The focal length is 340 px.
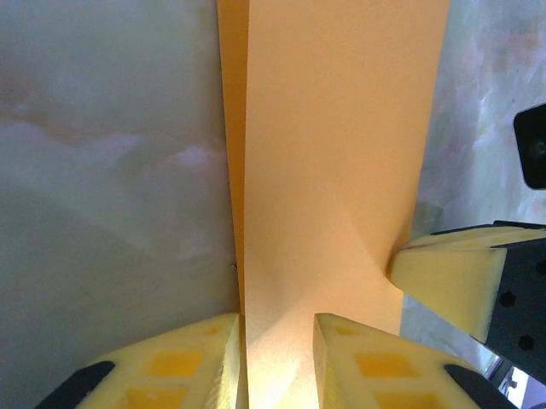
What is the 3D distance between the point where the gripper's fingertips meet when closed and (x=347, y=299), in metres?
0.045

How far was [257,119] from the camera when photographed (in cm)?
8.4

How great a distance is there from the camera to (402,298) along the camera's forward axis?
16.4 centimetres

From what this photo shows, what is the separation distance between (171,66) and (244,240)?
0.148 feet

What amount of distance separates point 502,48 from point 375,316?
169 millimetres

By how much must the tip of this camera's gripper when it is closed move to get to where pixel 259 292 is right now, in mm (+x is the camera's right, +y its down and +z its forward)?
(-5, -4, 2)

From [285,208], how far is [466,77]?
13.1 cm

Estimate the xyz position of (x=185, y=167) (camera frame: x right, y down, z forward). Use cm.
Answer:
(-2.0, -0.8, 7.5)

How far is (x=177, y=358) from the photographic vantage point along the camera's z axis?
0.071 meters

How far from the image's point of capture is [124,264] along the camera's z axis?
2.76 inches

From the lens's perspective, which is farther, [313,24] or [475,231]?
[475,231]

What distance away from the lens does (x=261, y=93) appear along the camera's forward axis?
8.3 cm

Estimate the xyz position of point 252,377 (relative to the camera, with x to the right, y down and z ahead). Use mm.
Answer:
(-6, 53, 102)

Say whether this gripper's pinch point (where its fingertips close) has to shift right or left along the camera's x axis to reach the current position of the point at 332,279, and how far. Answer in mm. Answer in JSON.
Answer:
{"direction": "right", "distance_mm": 20}

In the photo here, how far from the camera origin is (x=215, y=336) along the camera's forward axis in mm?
76

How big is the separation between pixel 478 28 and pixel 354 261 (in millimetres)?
133

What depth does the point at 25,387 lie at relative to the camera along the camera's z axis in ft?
0.204

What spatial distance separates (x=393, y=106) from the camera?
4.76 inches

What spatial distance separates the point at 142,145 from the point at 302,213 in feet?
0.170

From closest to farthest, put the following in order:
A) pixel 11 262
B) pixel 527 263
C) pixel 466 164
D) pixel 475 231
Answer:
pixel 11 262, pixel 527 263, pixel 475 231, pixel 466 164

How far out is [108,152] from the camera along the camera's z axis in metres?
0.064

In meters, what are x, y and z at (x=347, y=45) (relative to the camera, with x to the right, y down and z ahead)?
(0.022, -0.047, 0.098)

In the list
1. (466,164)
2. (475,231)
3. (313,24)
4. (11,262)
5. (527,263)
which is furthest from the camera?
(466,164)

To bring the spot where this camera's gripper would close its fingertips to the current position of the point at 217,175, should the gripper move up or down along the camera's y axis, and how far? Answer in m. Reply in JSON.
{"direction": "up", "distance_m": 0.037}

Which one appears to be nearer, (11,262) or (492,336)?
(11,262)

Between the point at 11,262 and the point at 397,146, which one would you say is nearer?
the point at 11,262

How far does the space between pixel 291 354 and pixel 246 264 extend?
43 mm
